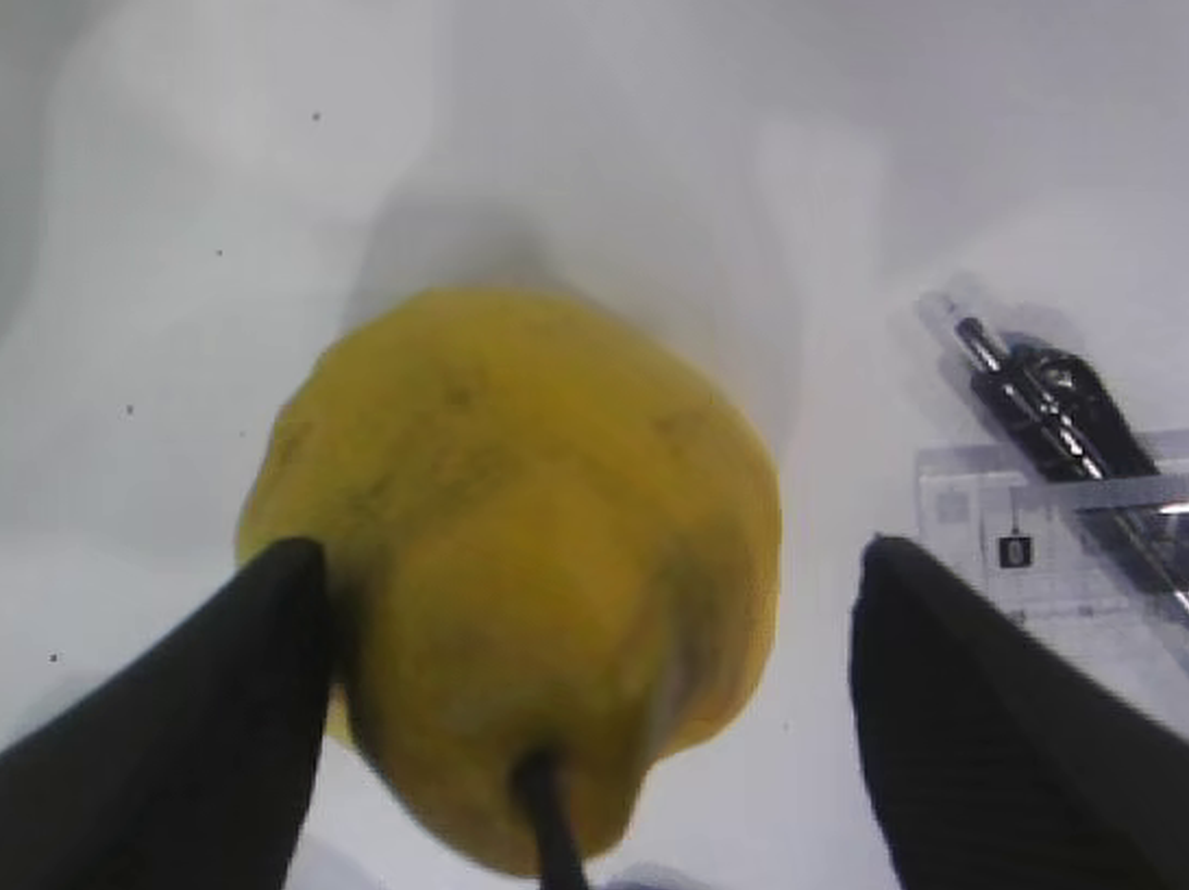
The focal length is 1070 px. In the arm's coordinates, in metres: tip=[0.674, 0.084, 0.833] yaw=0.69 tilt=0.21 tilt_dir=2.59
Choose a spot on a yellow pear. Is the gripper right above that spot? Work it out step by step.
Yellow pear: pixel (538, 505)
Spot straight below the gripper: (591, 616)
Offset right in the image ≈ -0.005 m
Offset up in the image ≈ 0.016 m
Image right, in the arm's axes = (cos(yaw), sin(yaw)) = (cos(0.69), sin(0.69)) = (0.771, 0.637)
Image up, in the arm's axes = (-sin(yaw), cos(yaw)) = (-0.637, 0.771)
Move = offset right × image right + offset up × image up = -0.005 × (0.771, 0.637) + 0.016 × (-0.637, 0.771) = (-0.014, 0.009) m
New position = tip + move = (0.674, 0.084) + (-0.014, 0.009) = (0.660, 0.093) m
Length of the move = √((-0.014)² + 0.009²) = 0.017 m
Lined up (within 0.02 m)? 0.017 < 0.02, so yes
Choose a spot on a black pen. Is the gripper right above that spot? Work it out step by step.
Black pen: pixel (1046, 401)
Spot straight below the gripper: (591, 616)
Offset right in the image ≈ 0.065 m
Offset up in the image ≈ 0.015 m
Image right, in the arm's axes = (cos(yaw), sin(yaw)) = (cos(0.69), sin(0.69)) = (0.771, 0.637)
Image up, in the arm's axes = (-sin(yaw), cos(yaw)) = (-0.637, 0.771)
Move = offset right × image right + offset up × image up = 0.065 × (0.771, 0.637) + 0.015 × (-0.637, 0.771) = (0.041, 0.053) m
New position = tip + move = (0.674, 0.084) + (0.041, 0.053) = (0.715, 0.137) m
Length of the move = √(0.041² + 0.053²) = 0.067 m
Lined up (within 0.02 m)? 0.067 ≥ 0.02, so no
